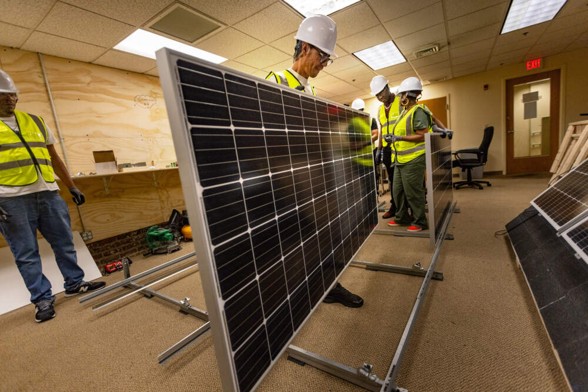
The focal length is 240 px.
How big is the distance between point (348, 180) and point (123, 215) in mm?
3175

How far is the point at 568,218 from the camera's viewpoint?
1512 millimetres

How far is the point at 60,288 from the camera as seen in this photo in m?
2.34

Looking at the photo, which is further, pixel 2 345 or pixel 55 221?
pixel 55 221

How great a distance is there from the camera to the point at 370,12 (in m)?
2.93

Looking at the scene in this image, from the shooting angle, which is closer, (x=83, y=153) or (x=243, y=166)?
(x=243, y=166)

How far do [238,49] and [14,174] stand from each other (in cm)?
283

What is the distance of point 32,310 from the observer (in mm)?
2078

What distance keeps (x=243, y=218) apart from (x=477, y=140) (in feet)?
25.3

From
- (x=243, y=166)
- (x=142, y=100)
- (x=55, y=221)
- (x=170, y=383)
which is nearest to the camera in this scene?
(x=243, y=166)

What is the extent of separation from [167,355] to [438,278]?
1866 millimetres

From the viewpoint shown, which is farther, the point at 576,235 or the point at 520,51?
the point at 520,51

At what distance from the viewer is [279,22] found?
2902 mm

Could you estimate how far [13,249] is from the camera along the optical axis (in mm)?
1906

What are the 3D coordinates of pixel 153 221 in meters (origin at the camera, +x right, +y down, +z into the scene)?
(-2.08, 0.37, 3.60)

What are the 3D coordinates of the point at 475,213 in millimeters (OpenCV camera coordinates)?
(2422, 235, 3246)

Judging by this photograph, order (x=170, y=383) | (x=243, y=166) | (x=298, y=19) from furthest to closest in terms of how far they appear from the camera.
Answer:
(x=298, y=19) > (x=170, y=383) > (x=243, y=166)

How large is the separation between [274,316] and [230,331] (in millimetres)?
218

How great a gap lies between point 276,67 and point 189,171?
14.4 ft

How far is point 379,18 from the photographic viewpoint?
3068mm

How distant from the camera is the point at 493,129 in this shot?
4.38m

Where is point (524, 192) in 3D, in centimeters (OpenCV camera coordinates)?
(390, -6, 413)

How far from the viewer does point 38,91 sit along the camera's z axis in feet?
9.09
